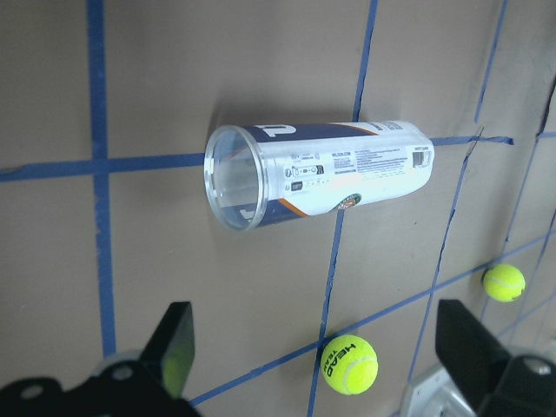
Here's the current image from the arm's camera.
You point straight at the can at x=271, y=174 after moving 2.3 centimeters to the left and 3.7 centimeters up.
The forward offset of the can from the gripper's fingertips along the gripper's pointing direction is 11.5 centimeters.
